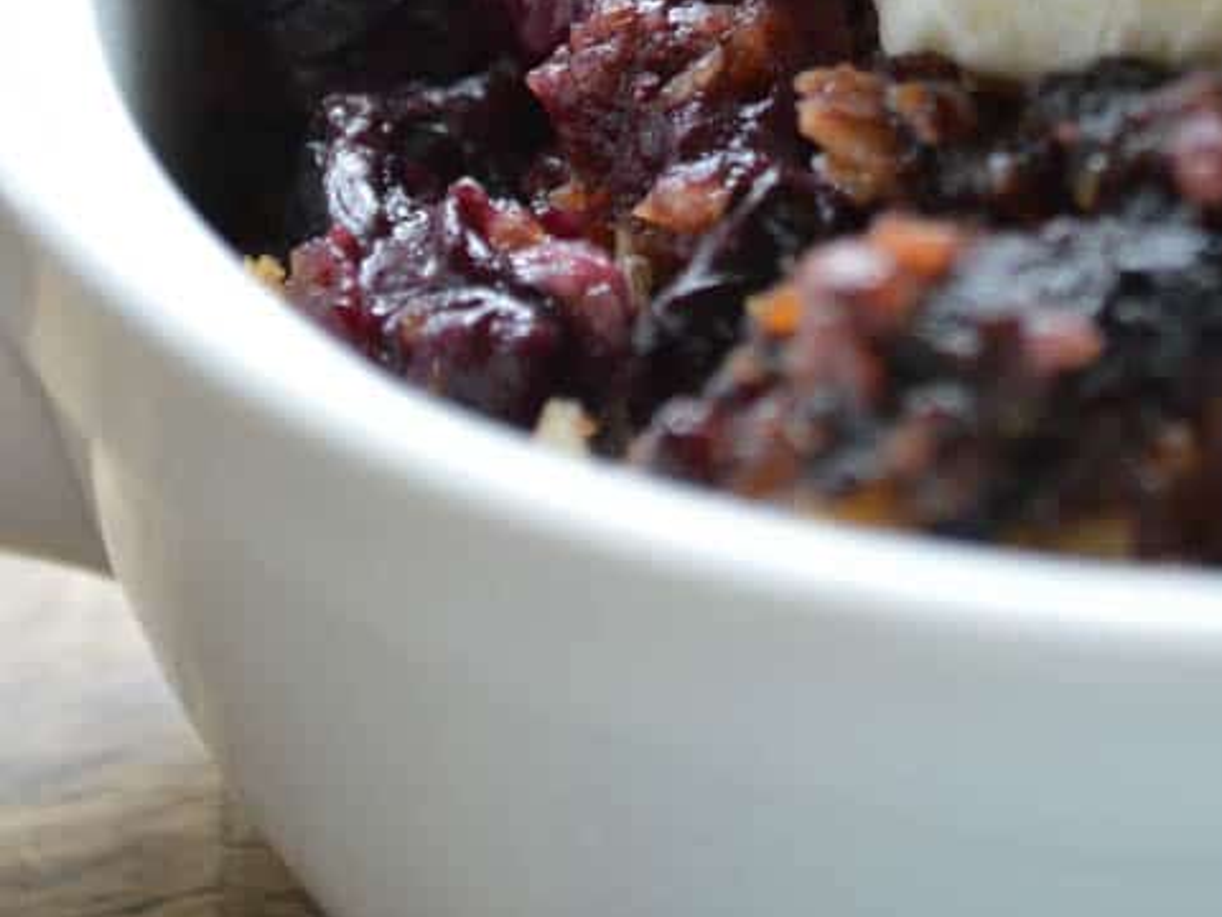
From one end to the other, the dark berry chunk at (x=472, y=304) is roughly 0.8 inches.
The photo places the dark berry chunk at (x=472, y=304) at a depth of 11.5 inches.
